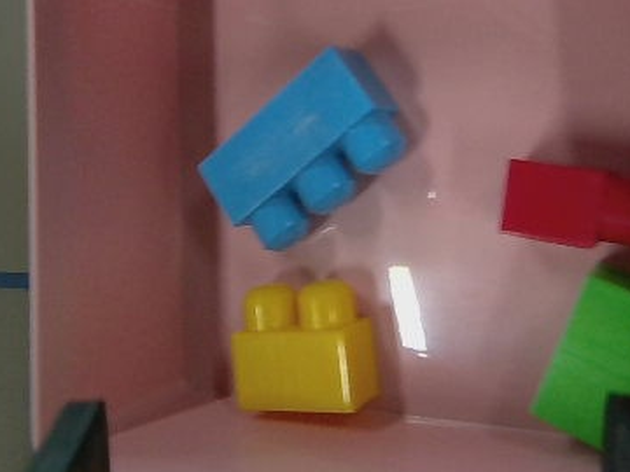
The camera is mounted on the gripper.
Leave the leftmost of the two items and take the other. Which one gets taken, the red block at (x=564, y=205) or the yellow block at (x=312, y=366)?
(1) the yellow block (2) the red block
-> 2
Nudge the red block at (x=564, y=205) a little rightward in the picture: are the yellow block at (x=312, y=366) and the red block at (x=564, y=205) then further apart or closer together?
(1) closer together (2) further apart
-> 2
